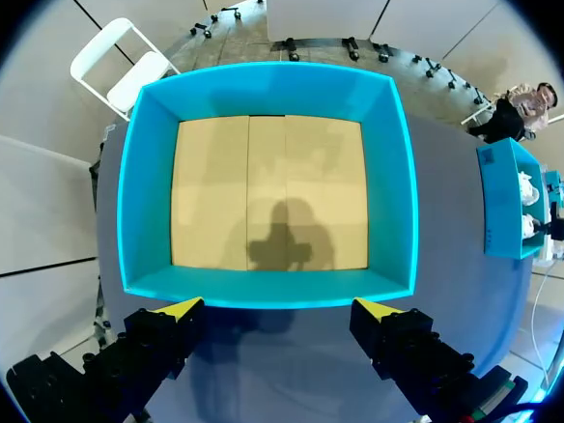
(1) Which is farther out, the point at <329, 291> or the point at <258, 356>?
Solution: point at <258, 356>
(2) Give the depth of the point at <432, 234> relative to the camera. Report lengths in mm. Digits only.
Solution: 346
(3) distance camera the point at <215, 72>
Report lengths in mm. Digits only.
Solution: 223
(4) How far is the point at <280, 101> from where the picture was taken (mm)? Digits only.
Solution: 306
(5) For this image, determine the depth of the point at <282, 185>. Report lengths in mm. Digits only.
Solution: 342
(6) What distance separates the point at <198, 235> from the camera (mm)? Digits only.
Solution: 334
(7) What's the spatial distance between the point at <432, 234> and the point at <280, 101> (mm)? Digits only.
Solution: 394
